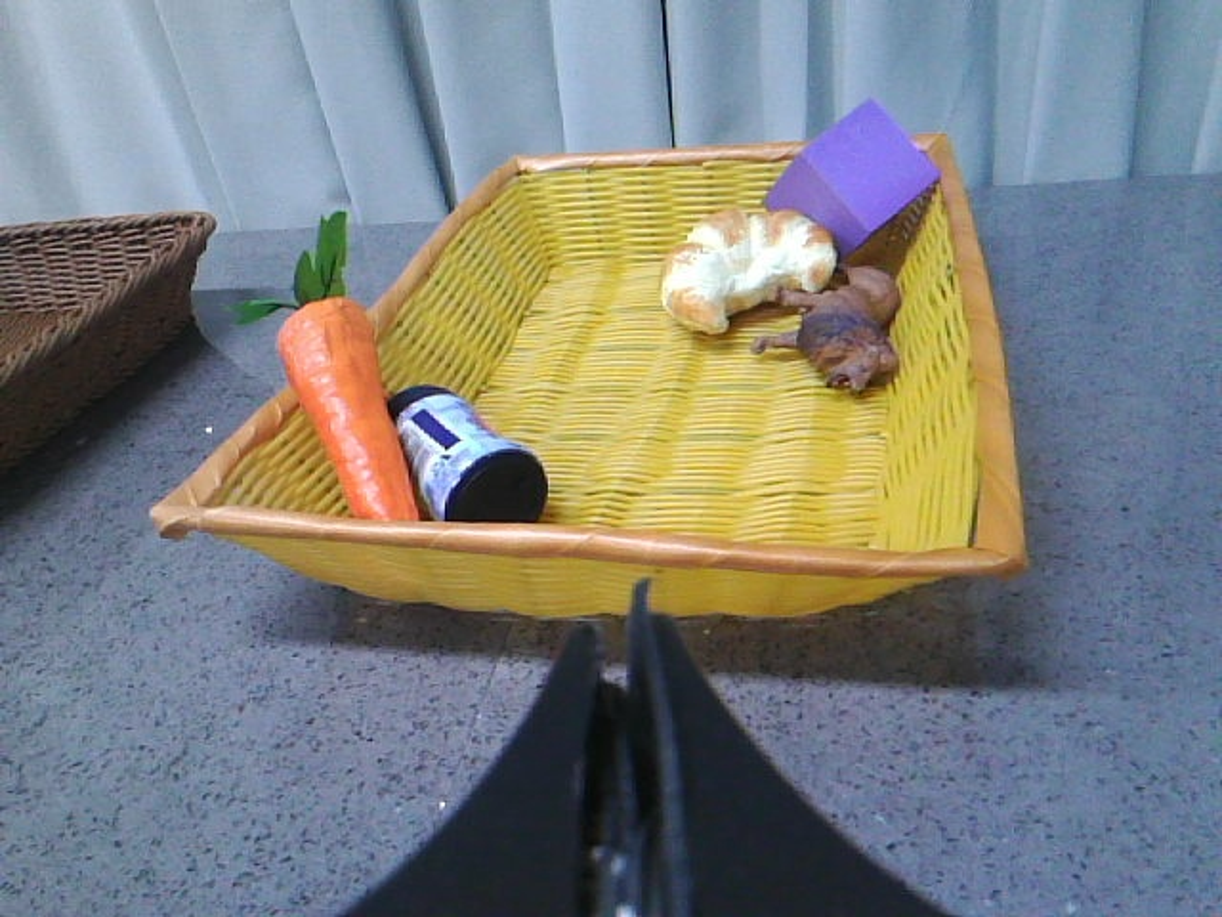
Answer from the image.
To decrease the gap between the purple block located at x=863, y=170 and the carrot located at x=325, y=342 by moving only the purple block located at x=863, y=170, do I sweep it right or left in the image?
left
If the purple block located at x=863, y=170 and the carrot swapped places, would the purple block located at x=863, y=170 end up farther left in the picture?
yes
